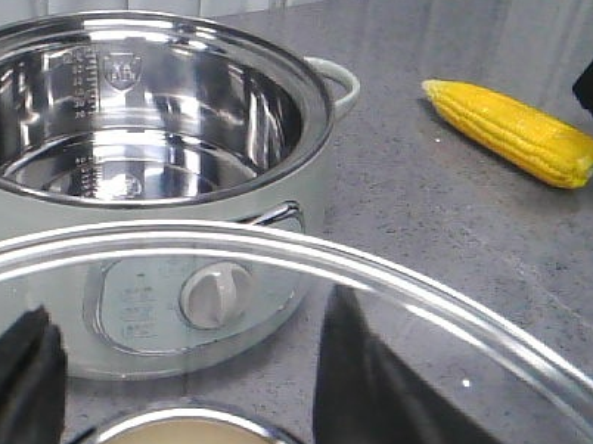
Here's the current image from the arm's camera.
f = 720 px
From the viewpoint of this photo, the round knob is 357 mm away.
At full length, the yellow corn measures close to 181 mm.
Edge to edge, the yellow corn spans 47 mm.
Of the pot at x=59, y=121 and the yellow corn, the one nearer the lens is the pot.
